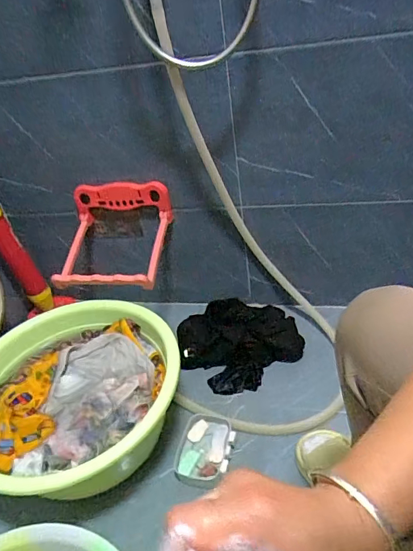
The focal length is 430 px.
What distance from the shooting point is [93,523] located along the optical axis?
0.718 m

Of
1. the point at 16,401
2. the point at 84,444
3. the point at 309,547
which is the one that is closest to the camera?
the point at 309,547

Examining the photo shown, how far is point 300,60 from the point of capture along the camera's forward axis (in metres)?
0.761

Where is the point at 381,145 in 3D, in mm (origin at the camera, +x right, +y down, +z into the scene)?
(351, -261, 855)

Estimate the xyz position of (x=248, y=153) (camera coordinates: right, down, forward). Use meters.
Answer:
(0.087, -0.249, 0.874)

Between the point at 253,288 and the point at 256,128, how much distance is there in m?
0.404

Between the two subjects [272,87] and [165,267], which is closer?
[272,87]

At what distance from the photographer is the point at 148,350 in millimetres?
842

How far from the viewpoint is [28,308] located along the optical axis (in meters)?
1.156

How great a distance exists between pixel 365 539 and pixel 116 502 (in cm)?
61.5

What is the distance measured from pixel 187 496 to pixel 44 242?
2.285 feet

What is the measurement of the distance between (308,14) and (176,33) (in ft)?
0.832

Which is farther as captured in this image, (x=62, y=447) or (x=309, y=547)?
(x=62, y=447)

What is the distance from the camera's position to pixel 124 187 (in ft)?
3.161

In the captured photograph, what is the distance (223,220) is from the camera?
100.3cm

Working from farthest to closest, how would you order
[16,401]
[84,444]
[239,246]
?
[239,246]
[16,401]
[84,444]

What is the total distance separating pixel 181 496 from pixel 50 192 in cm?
72.6

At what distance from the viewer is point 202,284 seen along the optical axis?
1.120m

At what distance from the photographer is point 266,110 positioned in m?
0.823

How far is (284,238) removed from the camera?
99.0 centimetres

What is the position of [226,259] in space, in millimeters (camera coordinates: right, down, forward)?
(51, -39, 1065)

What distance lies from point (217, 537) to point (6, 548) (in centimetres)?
53.7
